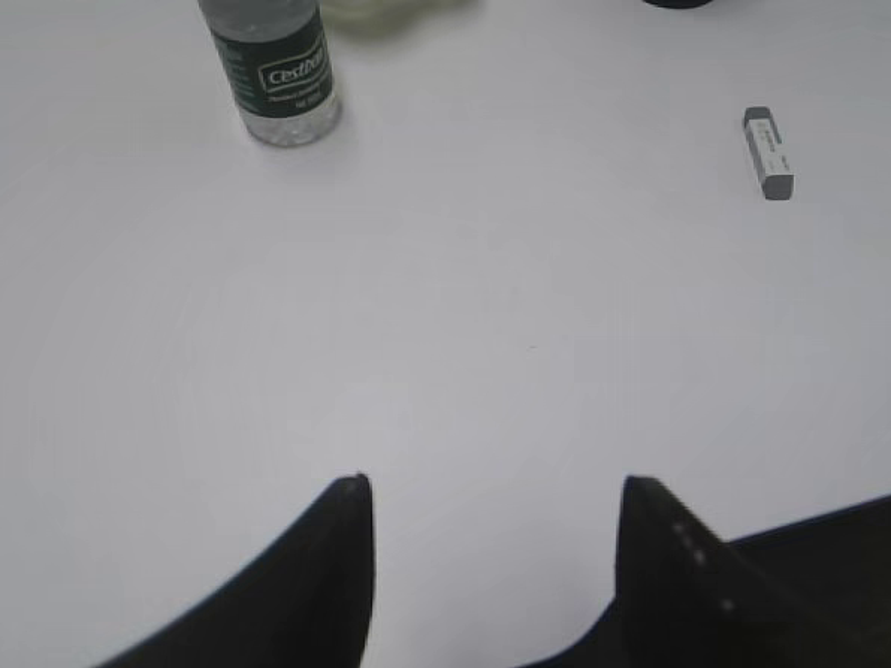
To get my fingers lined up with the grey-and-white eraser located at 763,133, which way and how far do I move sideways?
The horizontal offset in the image from the tool tip to the grey-and-white eraser located at 763,133 is 16.5 centimetres right.
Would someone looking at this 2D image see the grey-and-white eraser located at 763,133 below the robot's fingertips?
No.
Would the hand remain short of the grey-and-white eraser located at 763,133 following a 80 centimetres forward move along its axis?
no
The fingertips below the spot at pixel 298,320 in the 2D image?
Yes.
